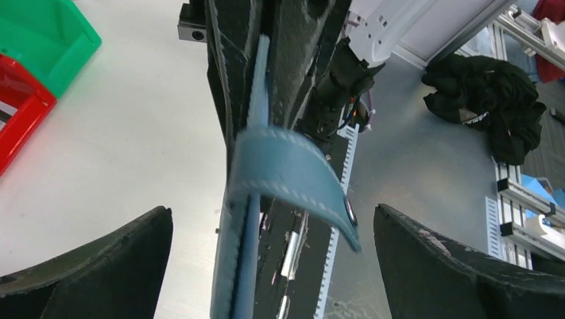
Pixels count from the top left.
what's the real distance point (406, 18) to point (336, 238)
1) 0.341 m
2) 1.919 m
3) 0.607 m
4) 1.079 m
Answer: 1) 0.341 m
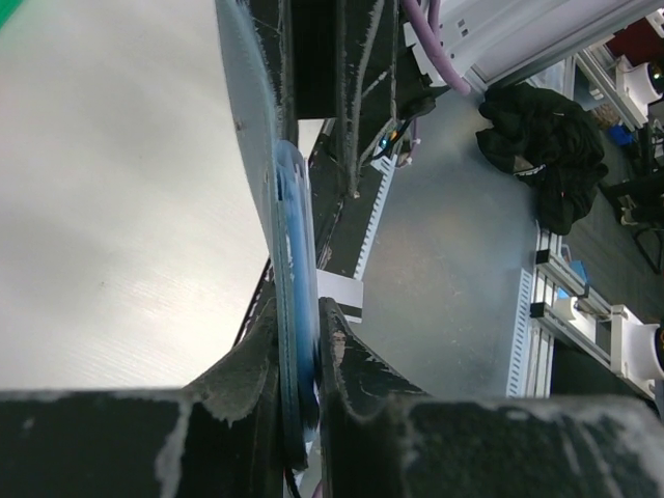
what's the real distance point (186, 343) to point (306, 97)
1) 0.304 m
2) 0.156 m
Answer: 1) 0.304 m
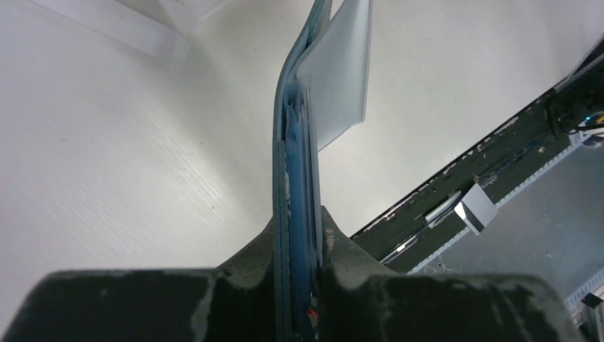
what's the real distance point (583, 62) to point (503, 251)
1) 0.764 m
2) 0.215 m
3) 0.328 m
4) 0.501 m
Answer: 3) 0.328 m
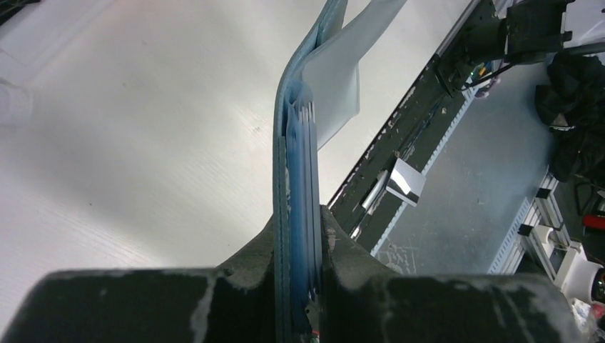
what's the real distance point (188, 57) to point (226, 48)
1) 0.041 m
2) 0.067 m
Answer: 1) 0.041 m
